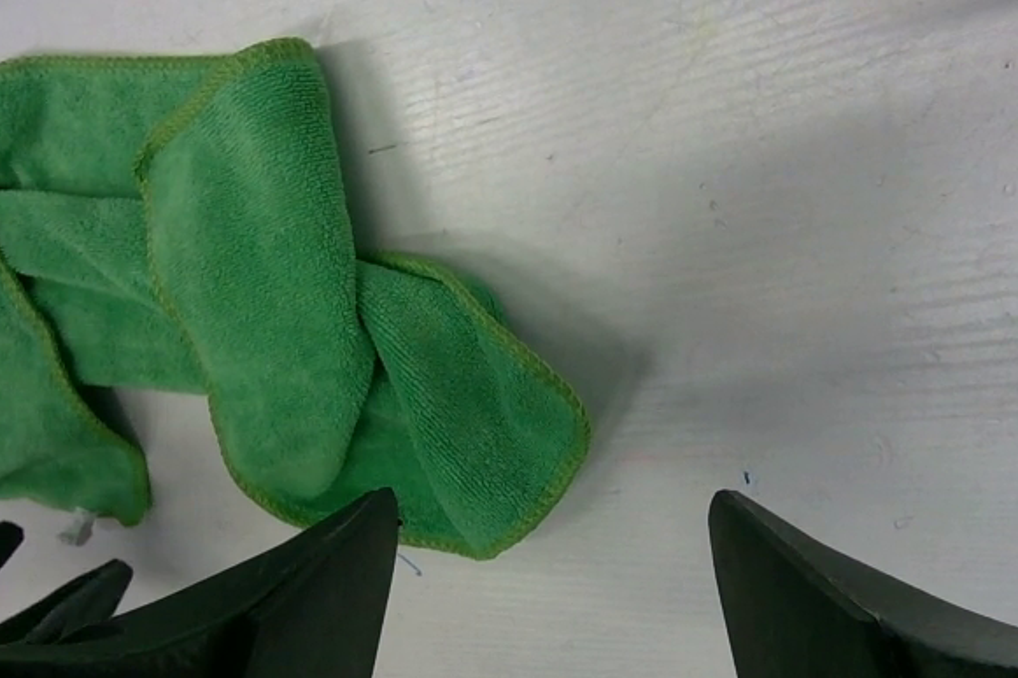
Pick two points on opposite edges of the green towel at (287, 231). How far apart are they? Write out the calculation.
True size: about 14.2 cm
Opposite edges: (287, 41), (287, 519)
Size in pixels = 519 - 41 = 478 px
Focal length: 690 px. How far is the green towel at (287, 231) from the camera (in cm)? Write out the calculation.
Distance from the camera = focal length * true size / size in pixels = 690 * 14.2 / 478 = 20.5 cm
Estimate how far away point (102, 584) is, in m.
0.262
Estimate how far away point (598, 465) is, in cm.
21.4
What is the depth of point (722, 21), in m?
0.156
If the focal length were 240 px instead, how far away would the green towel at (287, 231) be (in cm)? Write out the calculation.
Distance from the camera = focal length * true size / size in pixels = 240 * 14.2 / 478 = 7.1 cm
